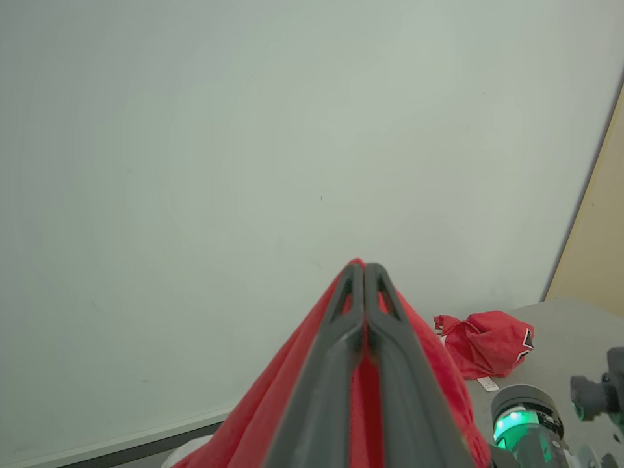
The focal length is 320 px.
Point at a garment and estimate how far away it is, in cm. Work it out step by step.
Location: (485, 342)
Opposite edges: (482, 312), (488, 377)
Size in the image = √((488 - 482)² + (377 - 312)²) = 65 px
Actual size ≈ 11.9 cm
Distance = focal length × actual size / size in the image = 320 × 11.9 / 65 = 58.6 cm
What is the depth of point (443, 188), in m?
0.936
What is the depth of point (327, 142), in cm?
68.8
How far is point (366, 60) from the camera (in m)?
0.675
